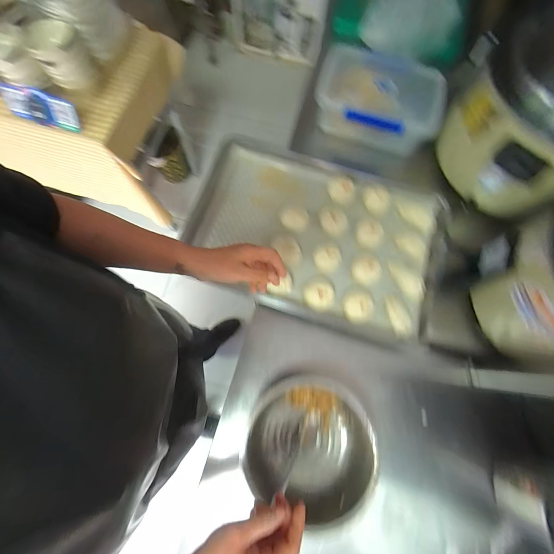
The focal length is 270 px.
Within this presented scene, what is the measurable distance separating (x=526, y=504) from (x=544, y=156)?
0.64 meters

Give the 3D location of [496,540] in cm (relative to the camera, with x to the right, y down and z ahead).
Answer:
(41.4, 49.8, 50.9)

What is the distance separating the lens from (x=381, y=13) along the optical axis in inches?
31.15

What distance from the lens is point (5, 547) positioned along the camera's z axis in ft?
0.48

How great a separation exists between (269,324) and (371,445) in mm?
312

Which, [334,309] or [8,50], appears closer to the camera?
[334,309]

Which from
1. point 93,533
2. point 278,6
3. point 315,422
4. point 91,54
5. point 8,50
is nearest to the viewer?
point 93,533

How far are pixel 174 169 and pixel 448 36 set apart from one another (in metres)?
1.28

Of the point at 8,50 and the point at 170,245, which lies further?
the point at 8,50

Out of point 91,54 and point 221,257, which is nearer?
point 221,257

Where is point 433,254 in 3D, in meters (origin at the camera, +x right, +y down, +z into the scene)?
(0.390, -0.056, 0.673)

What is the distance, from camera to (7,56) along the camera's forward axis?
747 millimetres

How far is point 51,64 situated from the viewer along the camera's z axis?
0.75 m

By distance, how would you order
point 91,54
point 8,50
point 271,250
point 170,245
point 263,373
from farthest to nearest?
point 91,54, point 8,50, point 263,373, point 271,250, point 170,245

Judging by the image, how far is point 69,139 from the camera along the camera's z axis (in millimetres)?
855

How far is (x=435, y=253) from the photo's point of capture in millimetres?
672

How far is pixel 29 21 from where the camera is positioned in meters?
0.76

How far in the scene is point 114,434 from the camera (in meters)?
0.22

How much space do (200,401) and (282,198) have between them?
0.50 metres

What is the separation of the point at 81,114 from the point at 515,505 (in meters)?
1.46

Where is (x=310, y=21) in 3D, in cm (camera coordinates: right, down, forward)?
(20.0, -154.2, 162.5)

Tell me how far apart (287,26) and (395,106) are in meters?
1.54

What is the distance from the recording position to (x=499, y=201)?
600mm
